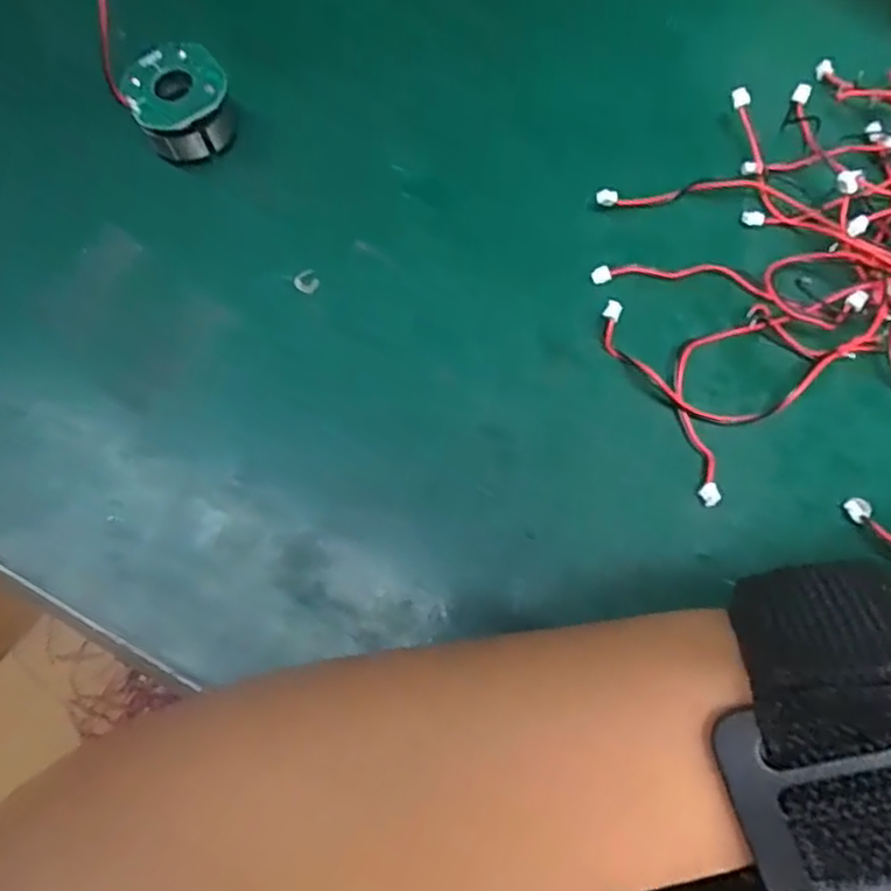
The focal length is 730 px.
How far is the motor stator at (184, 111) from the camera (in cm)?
23.0
